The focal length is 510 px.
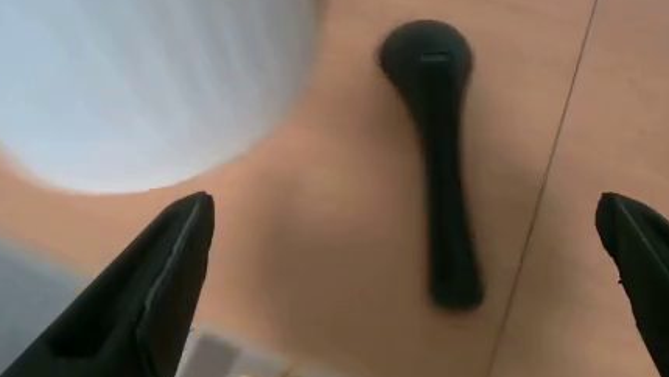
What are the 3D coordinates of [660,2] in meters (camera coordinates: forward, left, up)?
(0.270, -0.178, 0.102)

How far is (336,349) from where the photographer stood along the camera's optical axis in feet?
0.61

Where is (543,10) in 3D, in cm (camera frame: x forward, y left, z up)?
(26.4, -11.0, 9.3)

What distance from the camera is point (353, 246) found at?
203 mm

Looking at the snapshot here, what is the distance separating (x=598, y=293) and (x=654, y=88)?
0.12 metres

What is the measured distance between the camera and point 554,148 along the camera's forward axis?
0.22 metres

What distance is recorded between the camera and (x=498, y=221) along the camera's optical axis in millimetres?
204

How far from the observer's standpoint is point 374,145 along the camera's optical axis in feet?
0.73

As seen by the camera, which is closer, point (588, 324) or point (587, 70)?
point (588, 324)

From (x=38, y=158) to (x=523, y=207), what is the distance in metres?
0.19

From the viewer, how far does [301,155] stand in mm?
222

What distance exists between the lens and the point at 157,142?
0.20 metres

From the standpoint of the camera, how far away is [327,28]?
256 mm

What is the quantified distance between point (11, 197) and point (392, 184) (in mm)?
161

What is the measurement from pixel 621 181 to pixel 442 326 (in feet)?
0.34

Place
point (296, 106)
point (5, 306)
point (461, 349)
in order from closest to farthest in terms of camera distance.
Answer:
point (461, 349) < point (296, 106) < point (5, 306)

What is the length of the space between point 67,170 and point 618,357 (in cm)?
22.3

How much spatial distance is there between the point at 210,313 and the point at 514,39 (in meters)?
0.19

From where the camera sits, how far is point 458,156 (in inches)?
8.45

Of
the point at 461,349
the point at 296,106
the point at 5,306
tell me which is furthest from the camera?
the point at 5,306

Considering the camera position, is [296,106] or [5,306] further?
[5,306]

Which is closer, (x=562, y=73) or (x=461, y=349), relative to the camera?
(x=461, y=349)

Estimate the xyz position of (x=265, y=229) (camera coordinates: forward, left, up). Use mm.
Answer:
(208, 28, -17)
